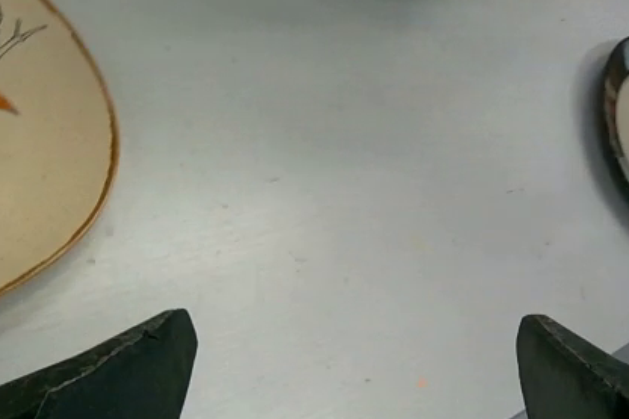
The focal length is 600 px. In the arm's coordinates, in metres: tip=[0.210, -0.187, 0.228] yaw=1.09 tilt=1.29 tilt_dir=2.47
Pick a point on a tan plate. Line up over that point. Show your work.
Tan plate: pixel (11, 147)
Going straight down, the gripper lands at: (164, 403)
Offset right in the picture ≈ -0.094 m
Offset up in the picture ≈ 0.122 m
Picture right, in the arm's axes = (cos(yaw), sin(yaw)) = (cos(1.09), sin(1.09)) = (0.462, 0.887)
Picture up, in the arm's axes = (-sin(yaw), cos(yaw)) = (-0.887, 0.462)
Move = offset right × picture right + offset up × picture up = -0.094 × (0.462, 0.887) + 0.122 × (-0.887, 0.462) = (-0.152, -0.027) m
New position = tip + move = (0.210, -0.187) + (-0.152, -0.027) = (0.058, -0.214) m
Length of the move = √((-0.152)² + (-0.027)²) = 0.154 m
Lined up to begin with (within 0.02 m)? 0.154 ≥ 0.02, so no
